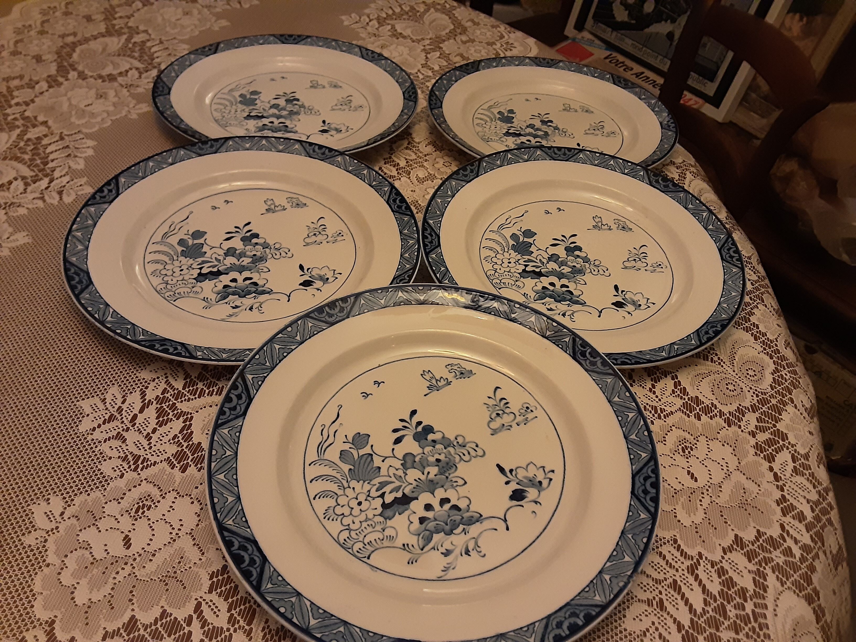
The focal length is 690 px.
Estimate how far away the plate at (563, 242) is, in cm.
55.0
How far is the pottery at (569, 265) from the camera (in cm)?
55.0
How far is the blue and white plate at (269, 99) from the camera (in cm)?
68.2
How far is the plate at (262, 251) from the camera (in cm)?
51.7
